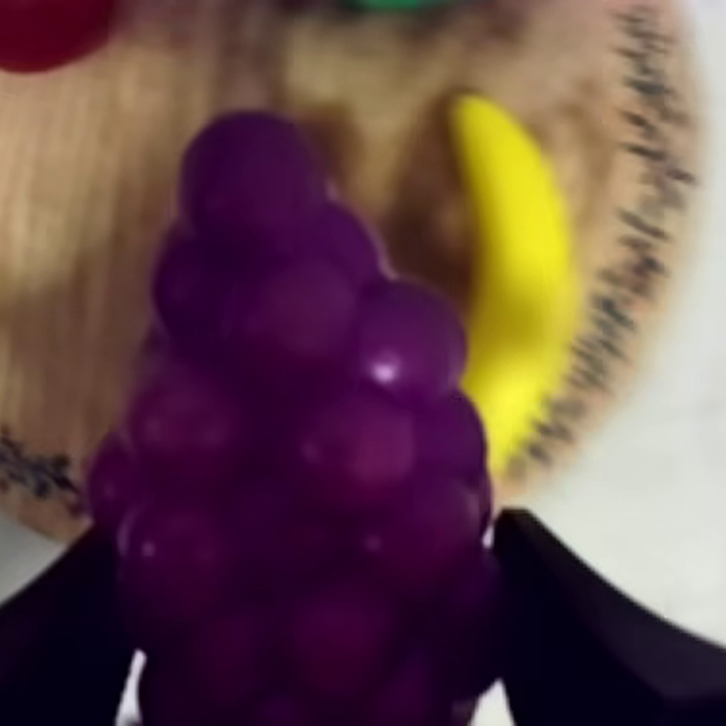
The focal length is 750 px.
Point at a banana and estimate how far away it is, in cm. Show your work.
Location: (524, 313)
Edge pixels: (475, 285), (579, 280)
Size in pixels = √((579 − 475)² + (285 − 280)²) = 104 px
Actual size ≈ 3.3 cm
Depth = focal length × actual size / size in pixels = 750 × 3.3 / 104 = 23.8 cm
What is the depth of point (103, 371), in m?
0.23
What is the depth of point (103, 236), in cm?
22.4
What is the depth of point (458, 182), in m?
0.24
